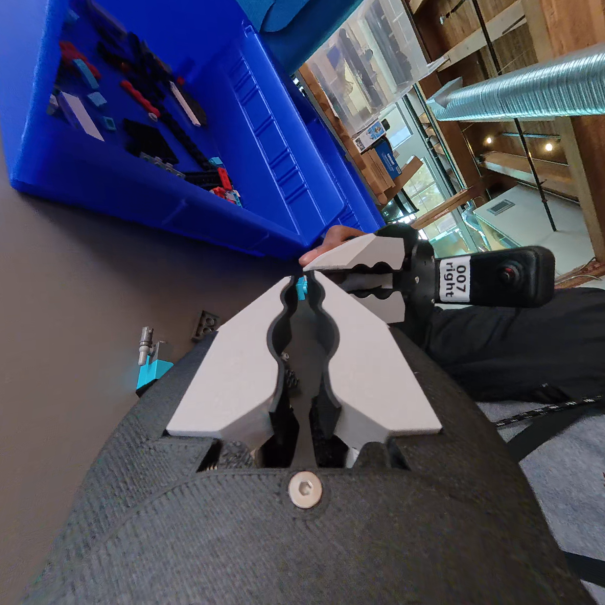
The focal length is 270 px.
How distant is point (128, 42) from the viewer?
0.28 m

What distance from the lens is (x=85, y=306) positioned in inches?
5.23

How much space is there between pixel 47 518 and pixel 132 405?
0.04 m

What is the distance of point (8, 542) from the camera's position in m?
0.08

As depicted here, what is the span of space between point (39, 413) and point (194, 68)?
40.9cm

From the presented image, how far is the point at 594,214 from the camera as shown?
314.3 cm

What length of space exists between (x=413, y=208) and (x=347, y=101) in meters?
1.04

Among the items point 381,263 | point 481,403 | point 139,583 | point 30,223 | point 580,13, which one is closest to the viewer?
point 139,583

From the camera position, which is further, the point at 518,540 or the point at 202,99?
the point at 202,99

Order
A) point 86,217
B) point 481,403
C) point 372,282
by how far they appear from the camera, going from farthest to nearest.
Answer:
point 481,403 > point 372,282 > point 86,217

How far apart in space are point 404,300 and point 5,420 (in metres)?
0.23

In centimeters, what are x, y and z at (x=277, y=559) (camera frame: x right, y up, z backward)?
(-0.4, -4.0, -4.2)

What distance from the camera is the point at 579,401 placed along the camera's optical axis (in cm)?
25.5

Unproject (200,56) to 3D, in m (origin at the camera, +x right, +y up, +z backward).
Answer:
(-0.122, 0.297, -0.333)

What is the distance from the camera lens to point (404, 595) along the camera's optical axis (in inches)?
1.51

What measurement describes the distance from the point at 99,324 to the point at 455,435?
15.4cm

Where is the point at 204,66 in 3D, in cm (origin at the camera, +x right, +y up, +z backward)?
(-12.1, 29.4, -34.3)

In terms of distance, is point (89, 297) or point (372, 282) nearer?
point (89, 297)

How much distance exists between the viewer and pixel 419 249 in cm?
23.1

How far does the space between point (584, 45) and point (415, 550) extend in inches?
165.01

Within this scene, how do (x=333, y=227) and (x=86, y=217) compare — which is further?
(x=333, y=227)

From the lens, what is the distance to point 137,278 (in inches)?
6.44

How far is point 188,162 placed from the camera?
10.45 inches
